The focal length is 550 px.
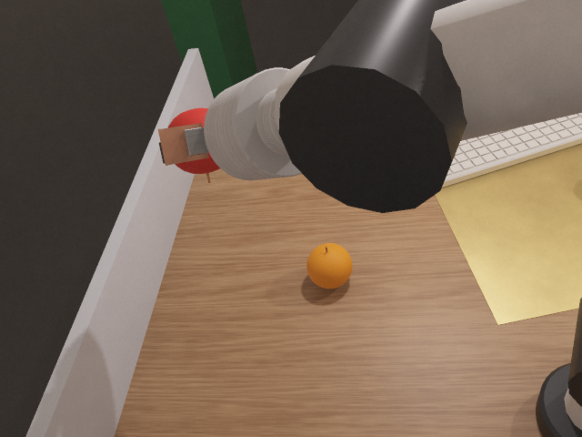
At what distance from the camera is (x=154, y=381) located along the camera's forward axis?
2.325 feet

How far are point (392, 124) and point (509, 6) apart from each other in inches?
2.86

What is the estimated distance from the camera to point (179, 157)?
42.3 cm

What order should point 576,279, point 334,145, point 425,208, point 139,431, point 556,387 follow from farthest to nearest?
point 425,208 → point 576,279 → point 139,431 → point 556,387 → point 334,145

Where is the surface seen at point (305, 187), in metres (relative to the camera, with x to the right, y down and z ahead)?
(0.024, -0.053, 0.925)

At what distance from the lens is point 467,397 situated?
626 millimetres

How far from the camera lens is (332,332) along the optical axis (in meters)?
0.716

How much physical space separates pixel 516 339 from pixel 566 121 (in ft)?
1.410

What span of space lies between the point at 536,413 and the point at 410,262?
256 millimetres

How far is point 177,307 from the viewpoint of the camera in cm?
78.8

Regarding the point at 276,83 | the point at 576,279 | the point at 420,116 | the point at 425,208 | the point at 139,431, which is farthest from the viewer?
the point at 425,208

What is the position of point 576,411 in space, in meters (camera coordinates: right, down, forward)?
(0.282, 0.190, 0.539)

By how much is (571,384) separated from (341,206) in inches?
18.33

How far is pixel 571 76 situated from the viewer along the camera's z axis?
23.6 centimetres

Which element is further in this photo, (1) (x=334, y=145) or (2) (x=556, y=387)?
(2) (x=556, y=387)

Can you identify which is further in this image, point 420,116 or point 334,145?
point 334,145

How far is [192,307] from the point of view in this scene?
784 millimetres

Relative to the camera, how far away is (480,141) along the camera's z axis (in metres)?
0.911

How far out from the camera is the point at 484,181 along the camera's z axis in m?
0.864

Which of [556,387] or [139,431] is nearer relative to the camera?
[556,387]

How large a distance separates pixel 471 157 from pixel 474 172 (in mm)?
33

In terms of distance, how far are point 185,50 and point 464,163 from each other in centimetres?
155.7

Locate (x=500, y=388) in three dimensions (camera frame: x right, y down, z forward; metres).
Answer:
(0.240, 0.194, 0.627)
